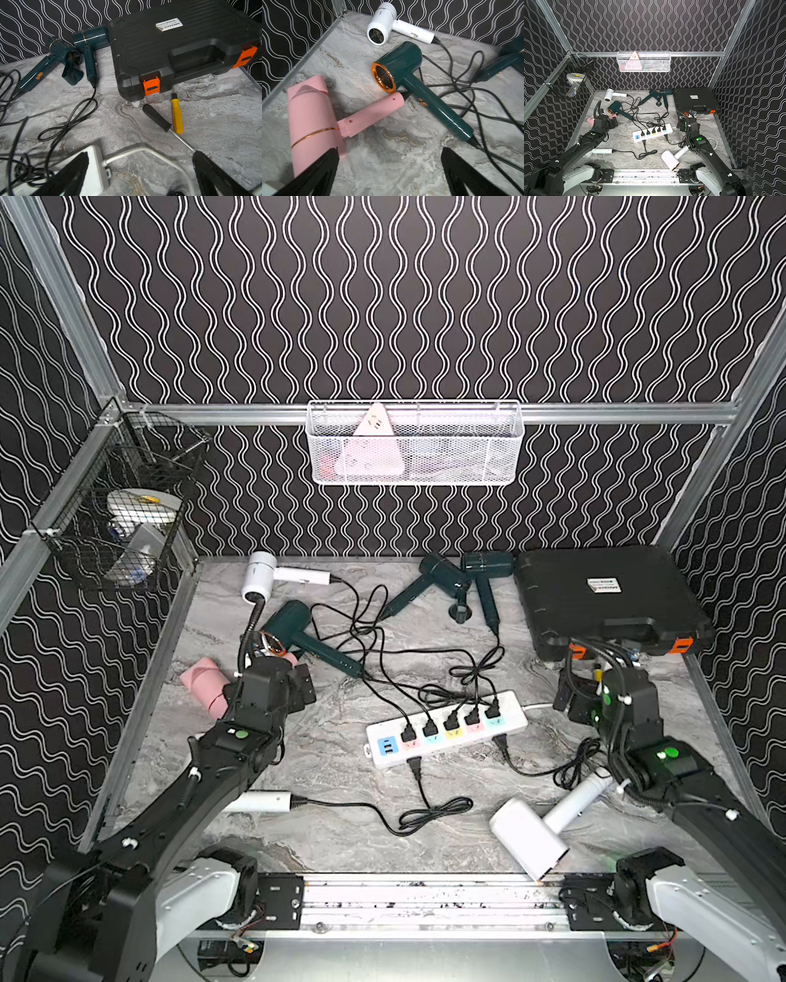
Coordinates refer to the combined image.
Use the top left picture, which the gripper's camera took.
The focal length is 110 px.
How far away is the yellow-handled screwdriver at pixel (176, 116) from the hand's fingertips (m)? approximately 0.162 meters
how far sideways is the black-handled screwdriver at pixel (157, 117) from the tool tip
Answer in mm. right by 32 millimeters
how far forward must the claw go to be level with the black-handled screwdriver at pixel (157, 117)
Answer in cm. approximately 13.4 centimeters
